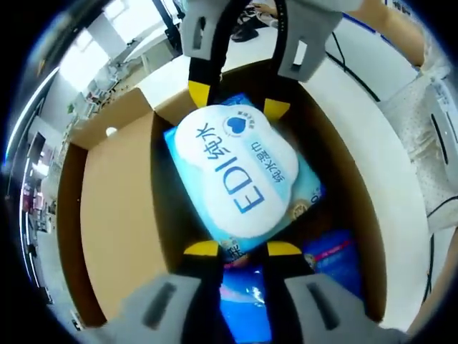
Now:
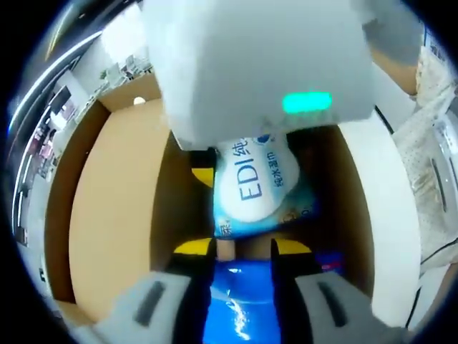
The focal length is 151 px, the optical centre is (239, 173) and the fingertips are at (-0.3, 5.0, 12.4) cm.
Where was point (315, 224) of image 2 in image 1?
[324, 207]
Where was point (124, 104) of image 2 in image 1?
[97, 138]
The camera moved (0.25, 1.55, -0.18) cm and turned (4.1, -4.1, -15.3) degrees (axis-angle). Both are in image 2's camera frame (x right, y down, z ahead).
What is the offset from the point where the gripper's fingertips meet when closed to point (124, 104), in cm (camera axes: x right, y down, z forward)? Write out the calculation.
In image 1: (97, 138)
Lens distortion: significant, but it mostly cancels in the depth
With the camera's turn undone = (97, 138) rotated by (-4.1, 4.1, 15.3) degrees = (130, 119)
Disparity in y = 119 − 104 = 15 px
Pixels from centre = 119 − 173 = -54 px
Depth = (focal length × move down − pixels from centre × move ahead) / disparity = (151 × 1.55 − (-54) × (-0.18)) / 15 = (234.05 − 9.72) / 15 = 224.33 / 15 = 15.0 cm
Right of the camera ≈ -16.6 cm
Down from the camera ≈ -10.0 cm
From the fingertips = (right, down, depth) − fingertips = (-16.6, -10.0, 15.0) − (-0.3, 5.0, 12.4) = (-16.3, -15.0, 2.6) cm
Between the fingers? no
